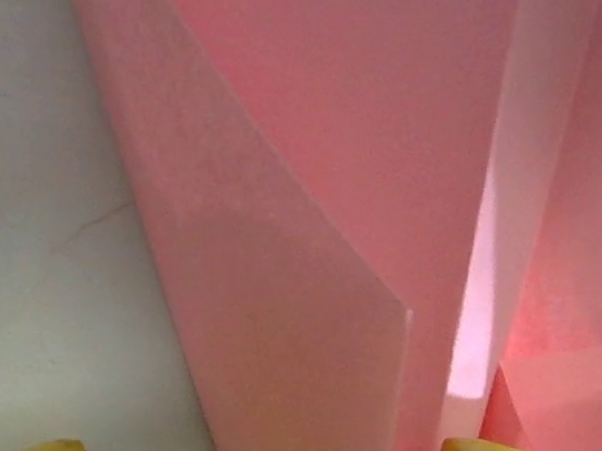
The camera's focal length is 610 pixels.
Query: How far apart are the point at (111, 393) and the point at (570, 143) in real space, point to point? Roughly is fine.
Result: approx. 11 cm
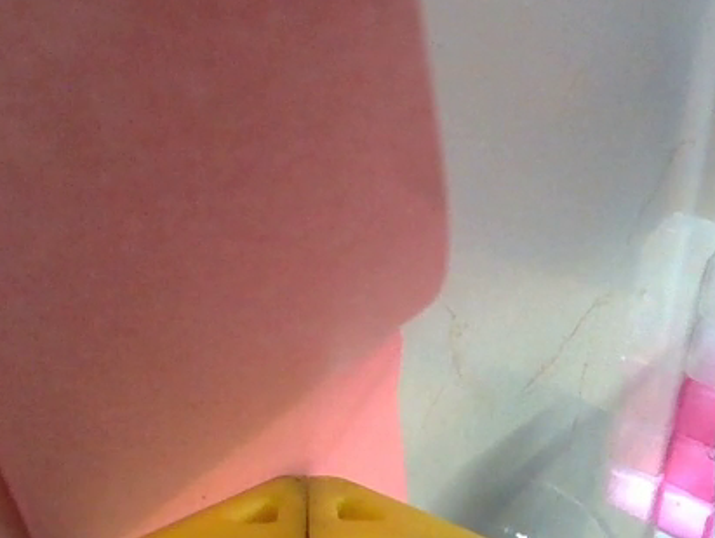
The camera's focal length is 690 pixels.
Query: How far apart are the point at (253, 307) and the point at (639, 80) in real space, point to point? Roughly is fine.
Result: approx. 12 cm
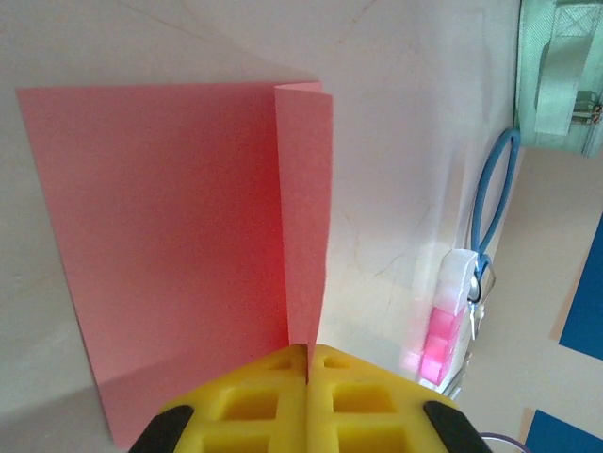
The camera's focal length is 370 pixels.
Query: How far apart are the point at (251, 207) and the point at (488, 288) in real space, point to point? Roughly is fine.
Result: approx. 55 cm
